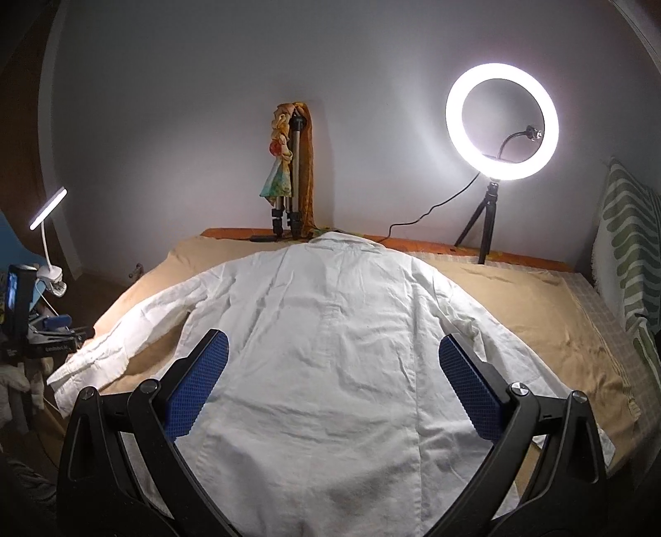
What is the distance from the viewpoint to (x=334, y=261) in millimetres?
518

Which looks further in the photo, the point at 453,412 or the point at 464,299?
the point at 464,299

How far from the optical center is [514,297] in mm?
426

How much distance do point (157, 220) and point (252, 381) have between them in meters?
0.776

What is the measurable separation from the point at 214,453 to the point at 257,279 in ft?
1.075

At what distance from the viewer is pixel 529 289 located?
44.8cm

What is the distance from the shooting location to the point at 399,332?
36.0 cm

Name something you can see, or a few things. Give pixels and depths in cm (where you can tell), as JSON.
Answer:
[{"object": "striped cushion", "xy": [628, 248]}, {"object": "bed", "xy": [537, 305], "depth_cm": 40.1}, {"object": "folded tripod", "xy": [296, 165], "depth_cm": 55.3}, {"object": "lit ring light", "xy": [501, 121]}]

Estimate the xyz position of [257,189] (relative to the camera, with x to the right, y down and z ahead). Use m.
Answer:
(-0.202, -0.191, 0.650)

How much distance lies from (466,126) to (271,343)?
1.834 feet

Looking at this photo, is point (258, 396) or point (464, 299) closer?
point (258, 396)

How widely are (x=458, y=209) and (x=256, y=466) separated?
0.659 m

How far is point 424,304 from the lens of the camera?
39.4 centimetres

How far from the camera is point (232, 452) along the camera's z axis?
7.70 inches

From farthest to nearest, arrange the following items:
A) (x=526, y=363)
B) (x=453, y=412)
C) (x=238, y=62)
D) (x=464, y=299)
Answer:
(x=238, y=62), (x=464, y=299), (x=526, y=363), (x=453, y=412)

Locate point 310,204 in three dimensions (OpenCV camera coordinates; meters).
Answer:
(-0.051, -0.135, 0.607)

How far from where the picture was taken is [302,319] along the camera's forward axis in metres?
0.384

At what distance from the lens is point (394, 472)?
18.1cm
